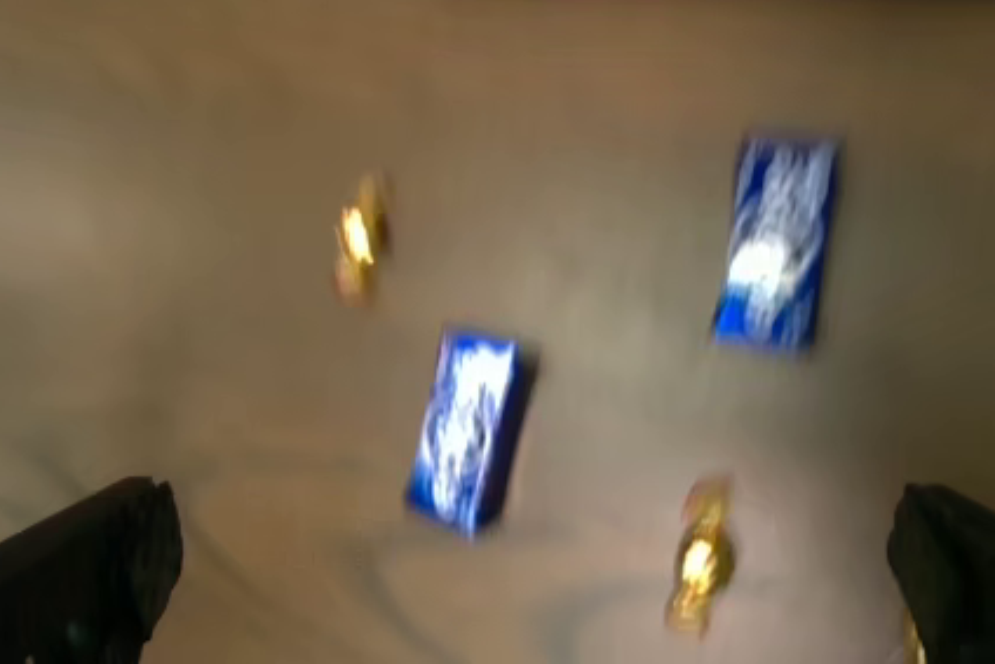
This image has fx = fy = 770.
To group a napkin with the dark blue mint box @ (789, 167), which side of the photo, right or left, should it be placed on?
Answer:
right
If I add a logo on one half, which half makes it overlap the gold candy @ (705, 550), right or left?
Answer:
right
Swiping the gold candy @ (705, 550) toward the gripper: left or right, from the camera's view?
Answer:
left
